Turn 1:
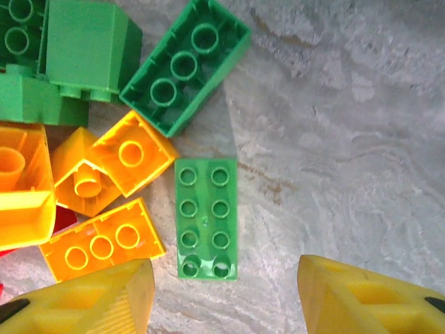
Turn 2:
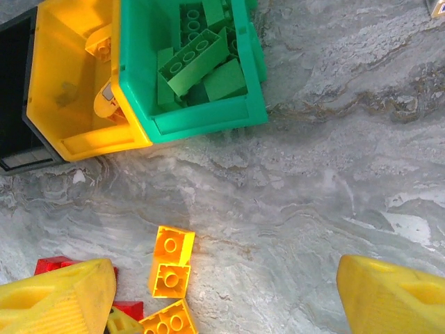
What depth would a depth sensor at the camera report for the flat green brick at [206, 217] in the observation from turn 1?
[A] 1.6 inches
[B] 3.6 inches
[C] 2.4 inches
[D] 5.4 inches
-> [D]
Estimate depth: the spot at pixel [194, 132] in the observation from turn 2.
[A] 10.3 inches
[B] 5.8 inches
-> [A]
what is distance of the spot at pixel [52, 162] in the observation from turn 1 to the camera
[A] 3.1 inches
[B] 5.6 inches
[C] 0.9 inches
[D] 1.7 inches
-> [B]
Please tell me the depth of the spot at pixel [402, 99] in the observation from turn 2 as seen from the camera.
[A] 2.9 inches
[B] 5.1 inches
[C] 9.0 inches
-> [C]
